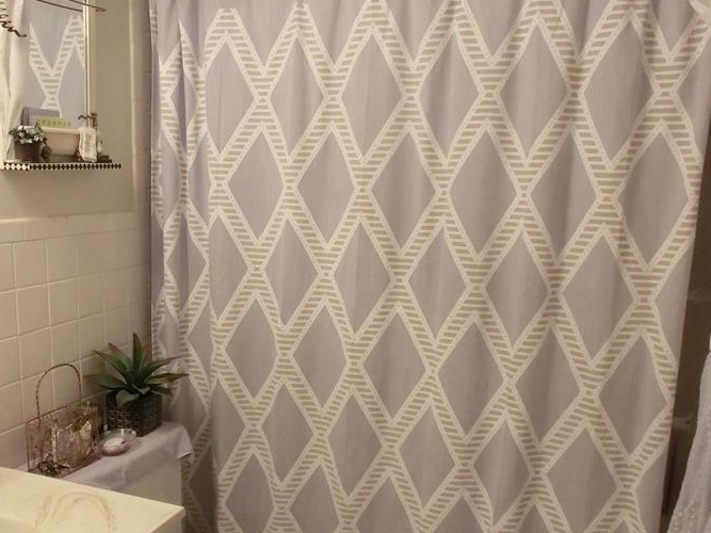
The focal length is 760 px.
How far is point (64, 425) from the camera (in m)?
1.755
